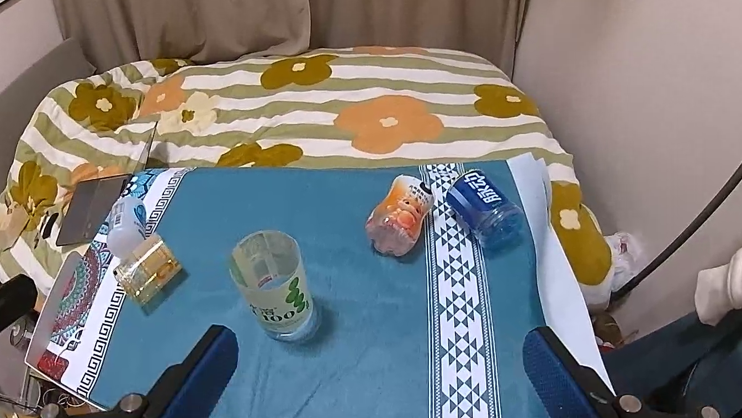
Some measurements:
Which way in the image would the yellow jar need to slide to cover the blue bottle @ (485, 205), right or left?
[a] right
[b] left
a

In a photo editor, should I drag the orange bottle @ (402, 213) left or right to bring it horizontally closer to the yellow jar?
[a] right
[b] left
b

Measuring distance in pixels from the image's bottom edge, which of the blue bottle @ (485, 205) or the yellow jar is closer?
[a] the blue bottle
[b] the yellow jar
b

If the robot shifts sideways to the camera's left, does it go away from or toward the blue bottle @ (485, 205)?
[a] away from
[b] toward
a

